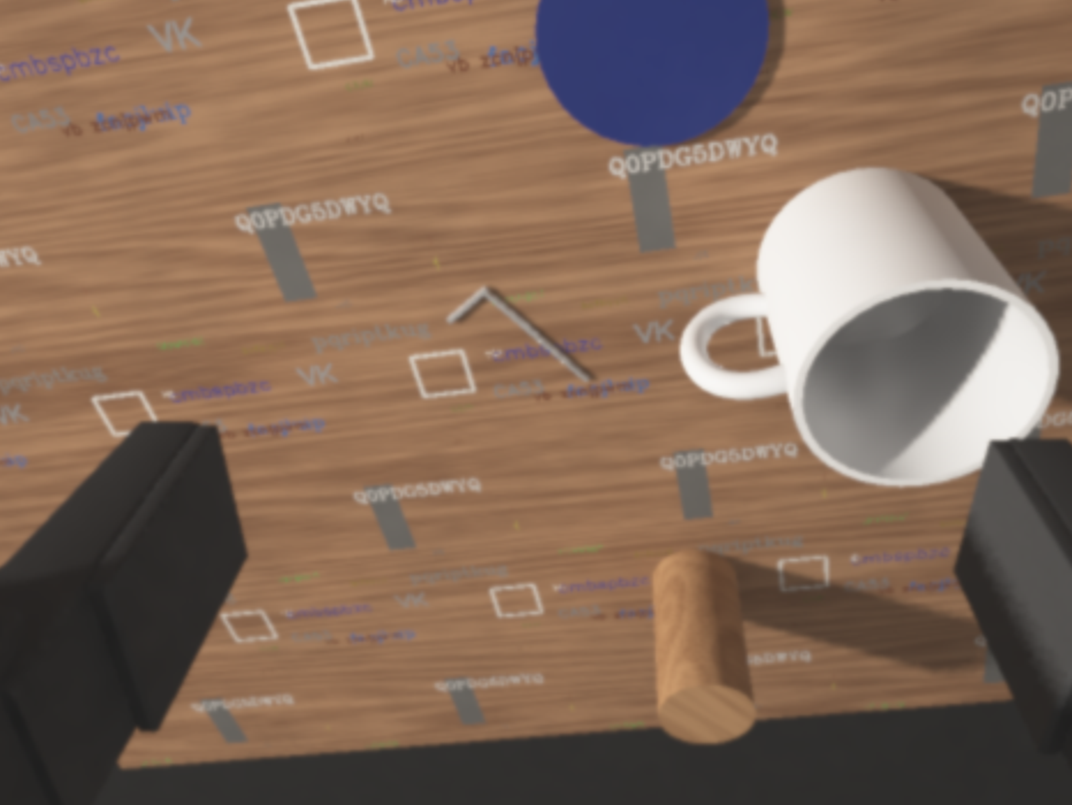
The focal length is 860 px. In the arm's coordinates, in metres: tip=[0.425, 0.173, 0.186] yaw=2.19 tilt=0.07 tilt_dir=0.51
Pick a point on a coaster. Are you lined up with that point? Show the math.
Coaster: at (652, 28)
Going straight down, the gripper lands at: (613, 27)
Gap right in the picture ≈ 0.014 m
Gap up in the picture ≈ 0.000 m
Picture right, in the arm's axes = (cos(yaw), sin(yaw)) = (cos(2.19), sin(2.19)) = (-0.580, 0.814)
Picture up, in the arm's axes = (-sin(yaw), cos(yaw)) = (-0.814, -0.580)
Move = gap right × picture right + gap up × picture up = 0.014 × (-0.580, 0.814) + 0.000 × (-0.814, -0.580) = (-0.008, 0.011) m
Goal = tip + move = (0.425, 0.173) + (-0.008, 0.011) = (0.417, 0.184) m
Length of the move = √((-0.008)² + 0.011²) = 0.014 m
Lined up (within 0.02 m)? 0.014 < 0.02, so yes
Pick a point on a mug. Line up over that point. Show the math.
Mug: at (900, 355)
Going straight down, the gripper lands at: (613, 27)
Gap right in the picture ≈ 0.129 m
Gap up in the picture ≈ -0.135 m
Picture right, in the arm's axes = (cos(yaw), sin(yaw)) = (cos(2.19), sin(2.19)) = (-0.580, 0.814)
Picture up, in the arm's axes = (-sin(yaw), cos(yaw)) = (-0.814, -0.580)
Move = gap right × picture right + gap up × picture up = 0.129 × (-0.580, 0.814) + (-0.135) × (-0.814, -0.580) = (0.035, 0.183) m
Goal = tip + move = (0.425, 0.173) + (0.035, 0.183) = (0.460, 0.356) m
Length of the move = √(0.035² + 0.183²) = 0.186 m
Lined up already (within 0.02 m)? 0.186 ≥ 0.02, so no
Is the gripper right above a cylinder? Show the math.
Cylinder: at (700, 649)
Going straight down, the gripper lands at: (613, 27)
Gap right in the picture ≈ 0.049 m
Gap up in the picture ≈ -0.278 m
Picture right, in the arm's axes = (cos(yaw), sin(yaw)) = (cos(2.19), sin(2.19)) = (-0.580, 0.814)
Picture up, in the arm's axes = (-sin(yaw), cos(yaw)) = (-0.814, -0.580)
Move = gap right × picture right + gap up × picture up = 0.049 × (-0.580, 0.814) + (-0.278) × (-0.814, -0.580) = (0.198, 0.201) m
Goal = tip + move = (0.425, 0.173) + (0.198, 0.201) = (0.623, 0.374) m
Length of the move = √(0.198² + 0.201²) = 0.282 m
Lined up (within 0.02 m)? 0.282 ≥ 0.02, so no
